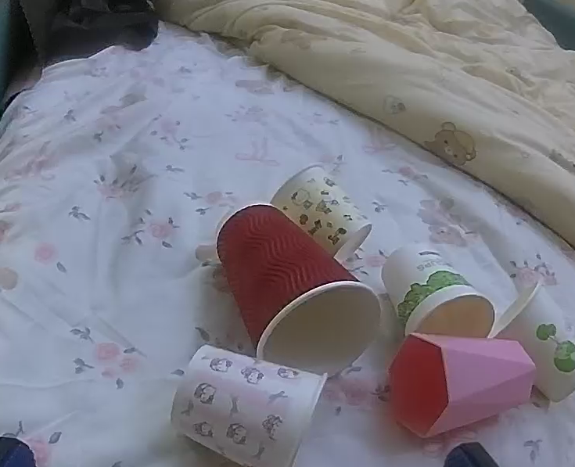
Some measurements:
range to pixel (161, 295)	35.0cm.
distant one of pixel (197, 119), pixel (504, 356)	Pixel (197, 119).
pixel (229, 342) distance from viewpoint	32.8cm.
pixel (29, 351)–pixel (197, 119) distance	36.7cm.
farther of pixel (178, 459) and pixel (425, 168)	Pixel (425, 168).
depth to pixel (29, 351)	27.5cm.
